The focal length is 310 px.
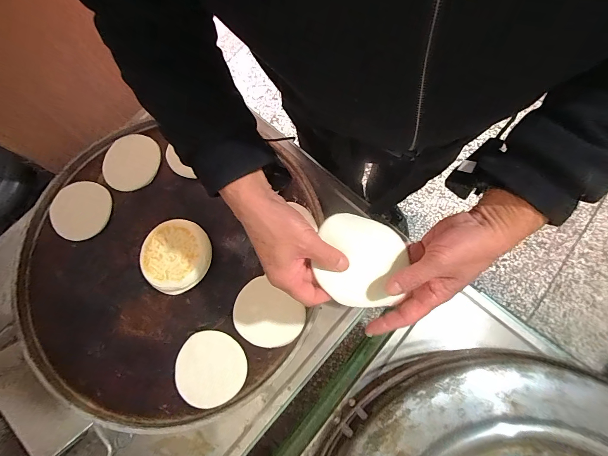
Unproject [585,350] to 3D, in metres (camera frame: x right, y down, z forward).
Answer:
(1.082, 0.472, 1.193)

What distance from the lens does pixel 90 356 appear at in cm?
52.0

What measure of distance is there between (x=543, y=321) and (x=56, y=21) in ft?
6.249

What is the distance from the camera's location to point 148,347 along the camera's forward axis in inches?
20.87

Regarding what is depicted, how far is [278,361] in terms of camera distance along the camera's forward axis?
20.02 inches

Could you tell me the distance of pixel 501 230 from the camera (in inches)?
11.93

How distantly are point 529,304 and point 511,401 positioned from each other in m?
1.011

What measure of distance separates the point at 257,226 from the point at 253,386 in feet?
1.048

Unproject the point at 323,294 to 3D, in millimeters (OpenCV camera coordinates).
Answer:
(22, 74, 348)

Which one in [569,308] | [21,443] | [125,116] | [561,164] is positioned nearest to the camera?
[561,164]

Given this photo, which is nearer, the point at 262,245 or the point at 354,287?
the point at 262,245

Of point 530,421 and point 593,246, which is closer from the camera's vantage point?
point 530,421

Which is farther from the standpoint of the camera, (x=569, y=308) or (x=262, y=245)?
(x=569, y=308)

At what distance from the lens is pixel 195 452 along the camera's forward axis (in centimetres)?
52.4

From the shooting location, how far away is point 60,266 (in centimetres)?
57.7

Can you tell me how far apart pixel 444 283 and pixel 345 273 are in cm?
10.3

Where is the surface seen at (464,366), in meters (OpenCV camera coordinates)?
(0.237, 0.204, 0.456)

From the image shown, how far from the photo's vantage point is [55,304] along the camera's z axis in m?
0.549

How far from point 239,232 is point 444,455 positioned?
456mm

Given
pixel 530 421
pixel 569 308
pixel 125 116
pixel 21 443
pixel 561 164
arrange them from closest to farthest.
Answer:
pixel 561 164
pixel 530 421
pixel 21 443
pixel 125 116
pixel 569 308

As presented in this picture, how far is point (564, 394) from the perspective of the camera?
1.412 feet

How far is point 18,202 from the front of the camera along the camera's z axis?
2.913 feet

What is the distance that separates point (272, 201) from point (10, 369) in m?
0.576
